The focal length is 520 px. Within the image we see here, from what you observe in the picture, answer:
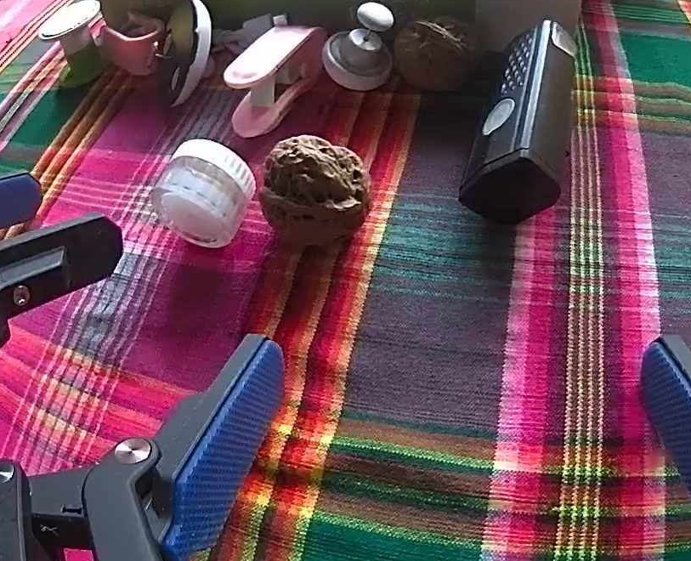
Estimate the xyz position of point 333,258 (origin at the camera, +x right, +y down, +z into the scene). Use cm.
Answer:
(-0.3, -0.6, 14.3)

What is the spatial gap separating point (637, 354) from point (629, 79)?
111 mm

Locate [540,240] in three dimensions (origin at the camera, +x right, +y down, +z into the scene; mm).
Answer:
(52, -10, 135)

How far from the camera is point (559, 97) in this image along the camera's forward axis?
0.425 feet

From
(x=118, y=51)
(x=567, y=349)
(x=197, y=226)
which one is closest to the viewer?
(x=567, y=349)

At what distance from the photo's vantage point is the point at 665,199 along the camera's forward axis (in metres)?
0.13

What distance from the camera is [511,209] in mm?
133

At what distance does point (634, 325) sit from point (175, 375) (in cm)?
11.9

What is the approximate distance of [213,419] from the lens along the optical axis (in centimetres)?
9.0

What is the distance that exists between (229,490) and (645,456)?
0.288ft

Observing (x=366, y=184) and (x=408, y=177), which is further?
(x=408, y=177)

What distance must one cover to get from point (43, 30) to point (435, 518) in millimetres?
254

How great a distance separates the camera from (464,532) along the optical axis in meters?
0.10

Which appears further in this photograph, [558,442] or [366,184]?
[366,184]

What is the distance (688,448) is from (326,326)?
3.48 inches

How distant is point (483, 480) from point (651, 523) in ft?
0.13

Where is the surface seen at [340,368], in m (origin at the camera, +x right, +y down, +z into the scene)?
(-0.002, 0.021, 0.127)

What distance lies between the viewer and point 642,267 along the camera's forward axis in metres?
0.12

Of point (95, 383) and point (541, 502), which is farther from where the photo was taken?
point (95, 383)

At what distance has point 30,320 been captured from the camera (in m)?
0.15

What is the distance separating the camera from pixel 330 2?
0.611ft

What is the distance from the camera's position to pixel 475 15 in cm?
16.5

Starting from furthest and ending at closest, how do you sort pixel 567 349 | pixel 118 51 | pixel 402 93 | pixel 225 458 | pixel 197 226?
pixel 118 51
pixel 402 93
pixel 197 226
pixel 567 349
pixel 225 458
